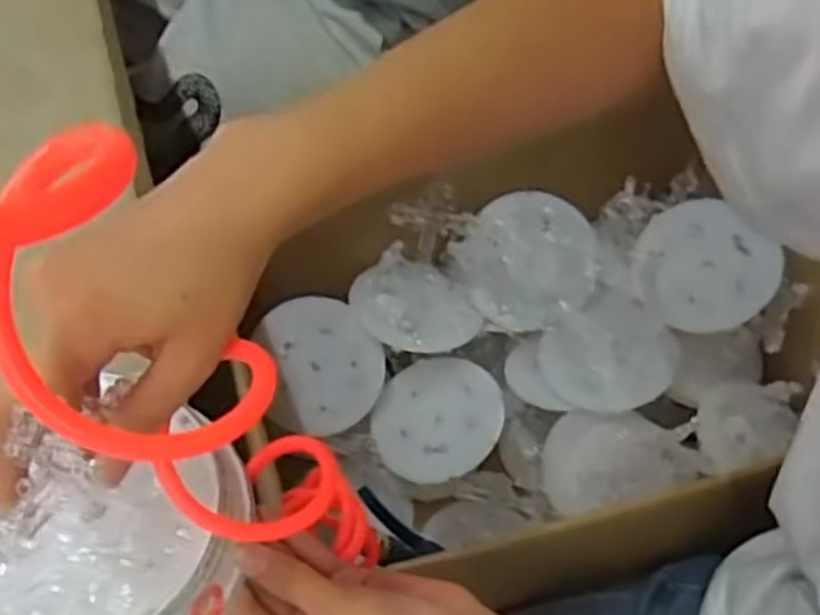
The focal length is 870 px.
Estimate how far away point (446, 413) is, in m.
0.831
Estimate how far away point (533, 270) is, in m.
0.828
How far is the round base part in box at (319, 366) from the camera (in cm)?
83.1
